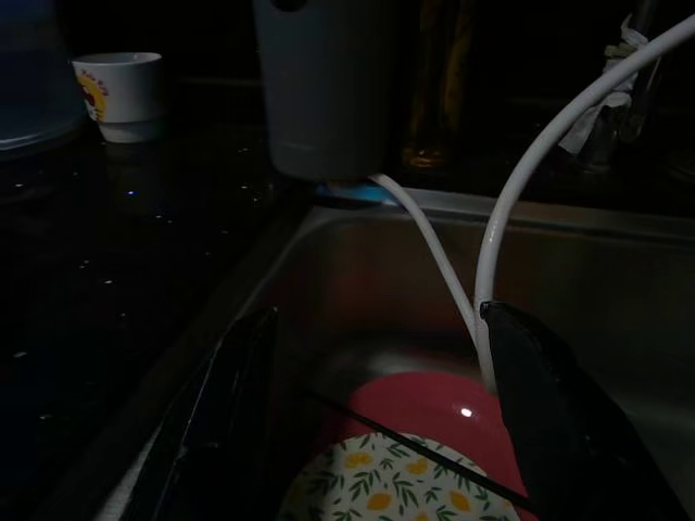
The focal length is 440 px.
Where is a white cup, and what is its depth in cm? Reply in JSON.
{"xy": [122, 81], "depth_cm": 43.8}
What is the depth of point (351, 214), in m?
0.407
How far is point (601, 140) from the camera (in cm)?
38.3
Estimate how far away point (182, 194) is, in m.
0.369
